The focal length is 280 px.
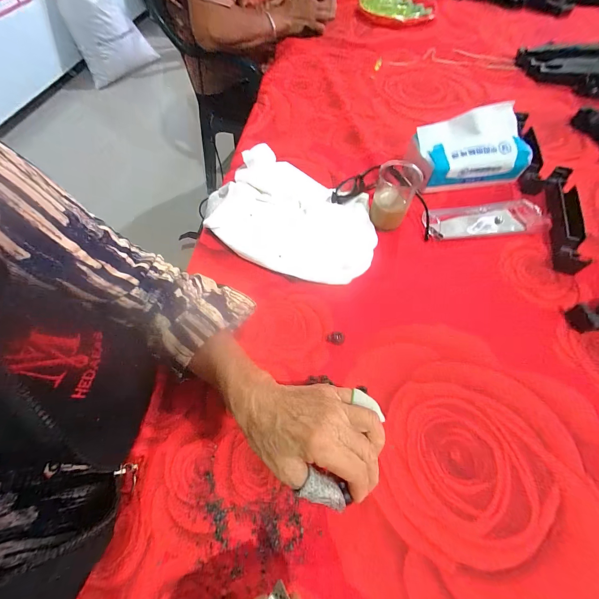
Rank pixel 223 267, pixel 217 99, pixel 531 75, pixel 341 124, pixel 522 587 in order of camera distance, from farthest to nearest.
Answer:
pixel 217 99 > pixel 531 75 > pixel 341 124 > pixel 223 267 > pixel 522 587

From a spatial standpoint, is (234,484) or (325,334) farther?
(325,334)

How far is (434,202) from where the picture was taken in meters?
0.459

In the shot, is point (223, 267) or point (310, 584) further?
point (223, 267)

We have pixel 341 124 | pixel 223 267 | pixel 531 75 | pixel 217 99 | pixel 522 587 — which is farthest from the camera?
pixel 217 99

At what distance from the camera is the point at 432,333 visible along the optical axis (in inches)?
12.89

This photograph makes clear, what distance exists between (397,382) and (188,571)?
0.244 meters

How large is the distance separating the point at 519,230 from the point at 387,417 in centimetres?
33.1

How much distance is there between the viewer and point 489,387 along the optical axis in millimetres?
294

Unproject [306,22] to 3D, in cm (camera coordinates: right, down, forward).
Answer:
(1.8, -69.4, 69.9)

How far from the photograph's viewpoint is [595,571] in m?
0.221

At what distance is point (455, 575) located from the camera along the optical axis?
22.3 centimetres

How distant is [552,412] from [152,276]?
1.402 ft

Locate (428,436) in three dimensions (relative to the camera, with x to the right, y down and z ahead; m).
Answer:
(0.127, 0.134, 0.274)

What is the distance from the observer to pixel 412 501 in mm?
250

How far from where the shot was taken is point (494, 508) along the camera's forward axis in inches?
9.59

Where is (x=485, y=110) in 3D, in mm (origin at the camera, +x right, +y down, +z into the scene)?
(269, -273, 404)

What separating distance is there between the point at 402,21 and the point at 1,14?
1.653 m

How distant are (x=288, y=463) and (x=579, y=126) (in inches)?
29.19

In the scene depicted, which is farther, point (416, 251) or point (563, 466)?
point (416, 251)

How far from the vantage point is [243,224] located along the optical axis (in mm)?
383

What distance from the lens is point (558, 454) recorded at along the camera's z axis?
26.1 centimetres

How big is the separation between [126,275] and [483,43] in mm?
979
